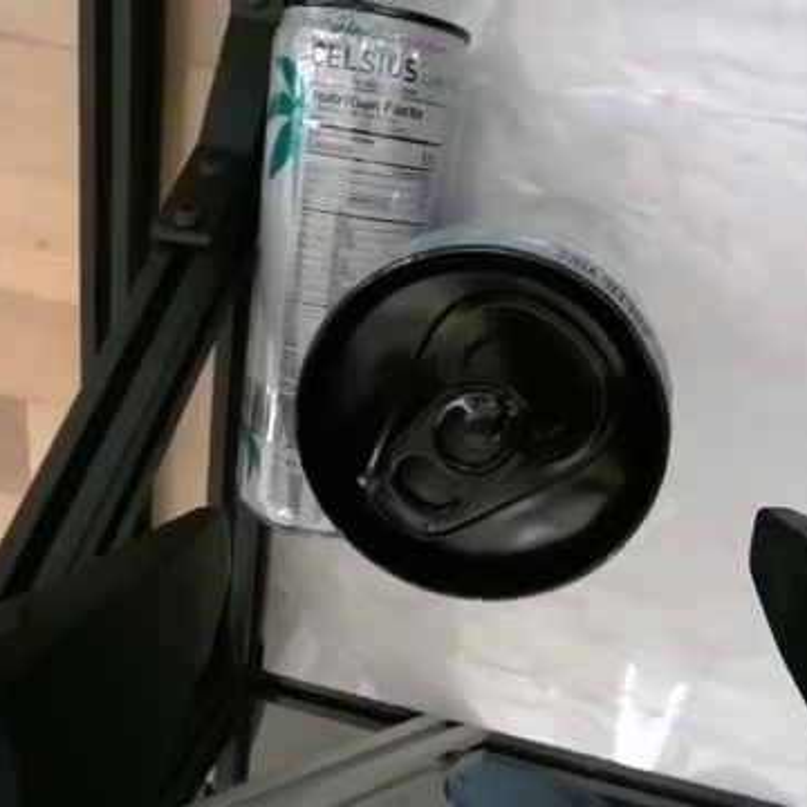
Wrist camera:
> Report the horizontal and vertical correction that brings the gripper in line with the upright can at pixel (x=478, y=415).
0 centimeters to the left; 2 centimeters up
